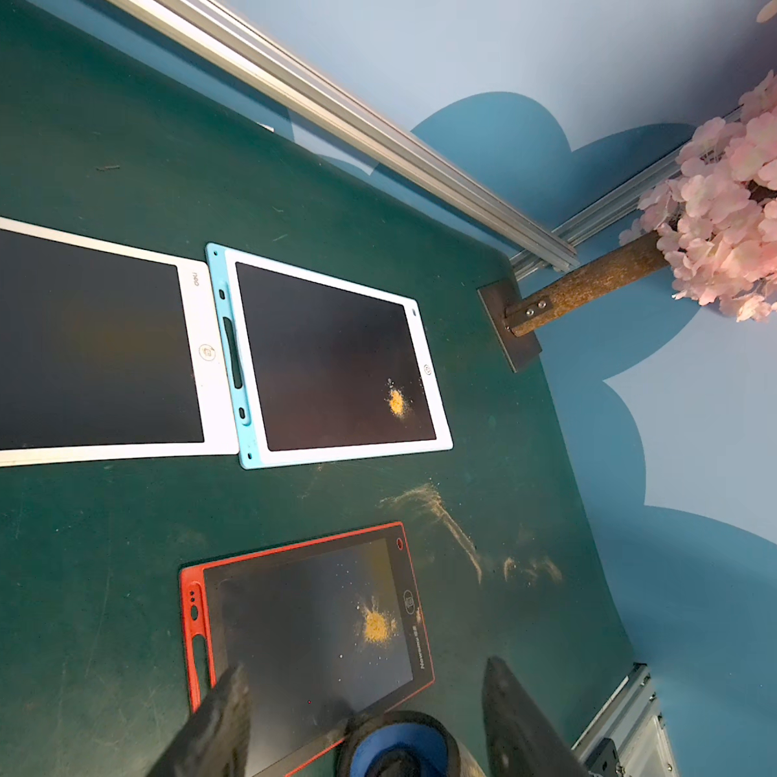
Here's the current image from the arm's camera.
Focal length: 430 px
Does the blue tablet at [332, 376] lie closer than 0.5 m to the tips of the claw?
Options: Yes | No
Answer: Yes
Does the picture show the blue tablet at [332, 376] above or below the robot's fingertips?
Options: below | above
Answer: above
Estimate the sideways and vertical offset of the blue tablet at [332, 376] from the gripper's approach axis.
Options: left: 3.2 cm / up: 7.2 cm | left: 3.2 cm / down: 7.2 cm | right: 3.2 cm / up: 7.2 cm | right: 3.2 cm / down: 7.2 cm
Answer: left: 3.2 cm / down: 7.2 cm
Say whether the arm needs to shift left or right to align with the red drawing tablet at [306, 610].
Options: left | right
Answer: left
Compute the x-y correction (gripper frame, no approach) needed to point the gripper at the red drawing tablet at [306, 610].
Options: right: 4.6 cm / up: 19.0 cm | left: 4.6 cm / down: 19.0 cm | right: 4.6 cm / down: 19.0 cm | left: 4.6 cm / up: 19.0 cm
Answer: left: 4.6 cm / down: 19.0 cm
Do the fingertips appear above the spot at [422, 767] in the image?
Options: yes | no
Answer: yes
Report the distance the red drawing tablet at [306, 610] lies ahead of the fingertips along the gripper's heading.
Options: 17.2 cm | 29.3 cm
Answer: 17.2 cm
